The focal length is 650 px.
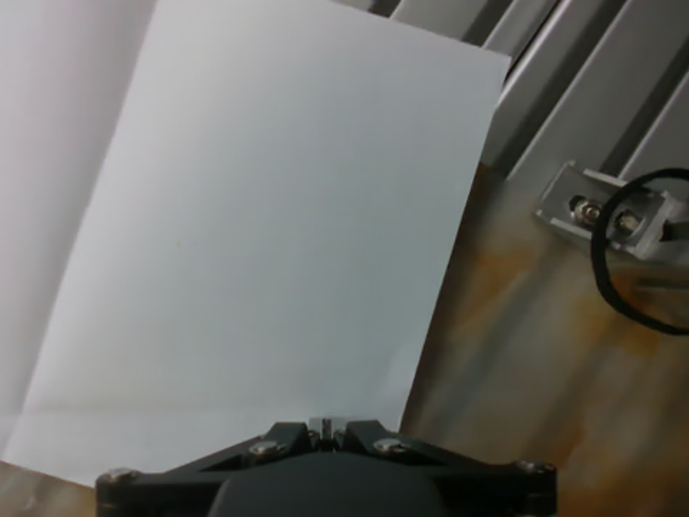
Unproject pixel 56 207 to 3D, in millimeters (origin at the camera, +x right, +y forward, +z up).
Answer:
(-117, 263, 21)

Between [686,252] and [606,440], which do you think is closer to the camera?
[686,252]

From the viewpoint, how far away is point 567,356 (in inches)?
10.86

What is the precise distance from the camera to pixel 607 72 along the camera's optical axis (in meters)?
0.280

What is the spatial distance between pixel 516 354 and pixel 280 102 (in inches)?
5.69

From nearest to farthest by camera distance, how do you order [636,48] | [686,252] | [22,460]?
[686,252]
[22,460]
[636,48]

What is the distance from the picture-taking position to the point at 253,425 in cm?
26.6

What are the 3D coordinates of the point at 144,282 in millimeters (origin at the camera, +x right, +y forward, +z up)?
(-82, 265, -10)

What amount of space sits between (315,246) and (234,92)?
72mm

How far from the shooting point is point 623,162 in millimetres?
280

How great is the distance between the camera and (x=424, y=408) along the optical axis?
0.272 m

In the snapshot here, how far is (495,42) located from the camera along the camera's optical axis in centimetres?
27.8

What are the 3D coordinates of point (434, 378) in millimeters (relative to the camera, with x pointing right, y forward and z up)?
(38, 272, -50)

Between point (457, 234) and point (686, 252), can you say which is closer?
point (686, 252)

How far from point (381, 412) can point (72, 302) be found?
13.4cm

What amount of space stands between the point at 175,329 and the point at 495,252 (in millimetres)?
137

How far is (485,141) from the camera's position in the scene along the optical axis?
0.910 feet

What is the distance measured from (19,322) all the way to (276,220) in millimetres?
111

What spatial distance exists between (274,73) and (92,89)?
74 mm

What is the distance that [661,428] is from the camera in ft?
0.913

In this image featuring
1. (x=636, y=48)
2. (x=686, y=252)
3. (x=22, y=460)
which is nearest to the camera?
(x=686, y=252)

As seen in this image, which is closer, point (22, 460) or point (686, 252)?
point (686, 252)

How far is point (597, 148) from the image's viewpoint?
280 mm
